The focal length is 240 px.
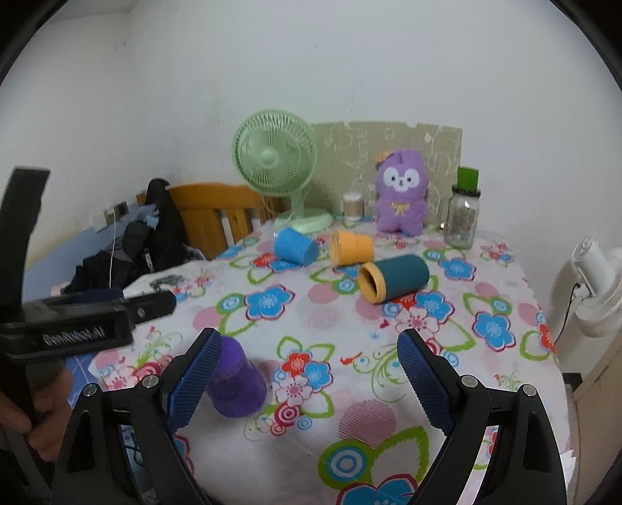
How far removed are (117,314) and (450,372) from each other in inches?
5.81

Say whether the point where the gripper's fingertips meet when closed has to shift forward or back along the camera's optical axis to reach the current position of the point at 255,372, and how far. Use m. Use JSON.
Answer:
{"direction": "forward", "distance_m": 0.102}

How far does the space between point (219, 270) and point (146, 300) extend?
39.0cm

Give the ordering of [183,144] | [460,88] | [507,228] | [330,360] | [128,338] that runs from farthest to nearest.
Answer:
[183,144]
[507,228]
[460,88]
[330,360]
[128,338]

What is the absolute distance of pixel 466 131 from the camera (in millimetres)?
451

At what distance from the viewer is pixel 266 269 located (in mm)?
490

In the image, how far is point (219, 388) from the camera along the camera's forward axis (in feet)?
0.629

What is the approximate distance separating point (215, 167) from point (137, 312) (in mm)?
872

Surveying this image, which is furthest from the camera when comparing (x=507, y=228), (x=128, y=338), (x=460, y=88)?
(x=507, y=228)

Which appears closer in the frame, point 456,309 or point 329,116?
point 456,309

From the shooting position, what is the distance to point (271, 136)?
0.478 metres

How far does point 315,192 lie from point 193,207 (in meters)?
0.575

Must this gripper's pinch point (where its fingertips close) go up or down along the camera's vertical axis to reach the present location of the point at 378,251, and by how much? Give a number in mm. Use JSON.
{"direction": "up", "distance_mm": 68}

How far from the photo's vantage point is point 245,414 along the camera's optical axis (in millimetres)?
215

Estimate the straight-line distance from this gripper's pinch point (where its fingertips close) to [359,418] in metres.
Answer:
0.155

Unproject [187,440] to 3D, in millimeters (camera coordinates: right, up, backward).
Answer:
(-135, -193, -186)

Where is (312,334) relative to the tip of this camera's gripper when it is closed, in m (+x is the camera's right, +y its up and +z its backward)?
(0.003, -0.059, -0.195)

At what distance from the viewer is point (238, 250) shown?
581mm

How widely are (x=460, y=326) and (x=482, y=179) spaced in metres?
0.454

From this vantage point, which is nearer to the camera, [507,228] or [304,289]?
[304,289]

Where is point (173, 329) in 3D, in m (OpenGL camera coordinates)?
(-0.231, -0.107, -0.348)

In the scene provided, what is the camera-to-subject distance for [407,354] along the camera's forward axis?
10.1 centimetres

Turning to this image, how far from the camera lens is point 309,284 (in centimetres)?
43.1

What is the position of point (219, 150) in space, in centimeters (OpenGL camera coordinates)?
(-34.5, 44.0, -78.9)

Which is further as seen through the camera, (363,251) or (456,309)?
(363,251)

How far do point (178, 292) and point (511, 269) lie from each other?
0.717 m

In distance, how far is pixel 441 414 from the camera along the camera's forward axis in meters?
0.063
